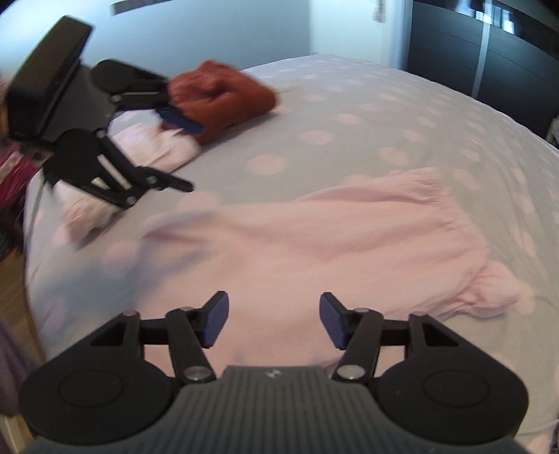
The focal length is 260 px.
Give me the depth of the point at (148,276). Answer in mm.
329
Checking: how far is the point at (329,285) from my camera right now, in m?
0.31
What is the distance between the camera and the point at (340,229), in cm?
35
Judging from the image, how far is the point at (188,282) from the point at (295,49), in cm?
257
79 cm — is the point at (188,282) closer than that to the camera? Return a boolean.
True
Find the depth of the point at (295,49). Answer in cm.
207
